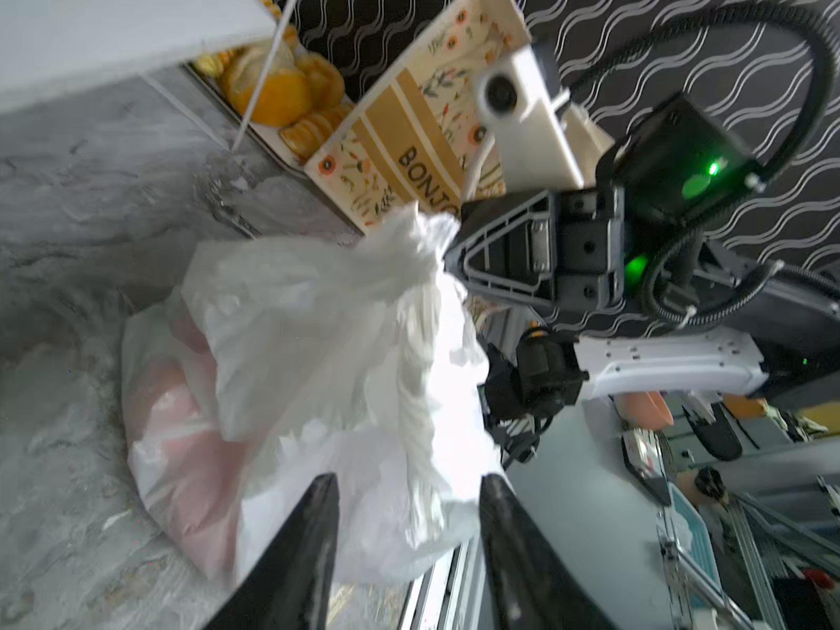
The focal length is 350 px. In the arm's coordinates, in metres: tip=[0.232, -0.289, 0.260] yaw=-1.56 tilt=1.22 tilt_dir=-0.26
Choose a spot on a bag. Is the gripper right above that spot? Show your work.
Bag: pixel (342, 320)
Going straight down, the gripper lands at: (206, 559)
Gap right in the picture ≈ -0.006 m, after correcting for the viewing angle (in raw pixels, the point is right of the landing spot)
Gap up in the picture ≈ 0.076 m
Picture right, in the arm's axes = (cos(yaw), sin(yaw)) = (cos(-1.56), sin(-1.56)) = (0.011, -1.000)
Picture up, in the arm's axes = (-sin(yaw), cos(yaw)) = (1.000, 0.011)
Move = gap right × picture right + gap up × picture up = -0.006 × (0.011, -1.000) + 0.076 × (1.000, 0.011) = (0.076, 0.007) m
Target = tip + move = (0.232, -0.289) + (0.076, 0.007) = (0.308, -0.282) m
Length of the move = √(0.076² + 0.007²) = 0.076 m
Lined up (within 0.02 m)? 0.076 ≥ 0.02, so no
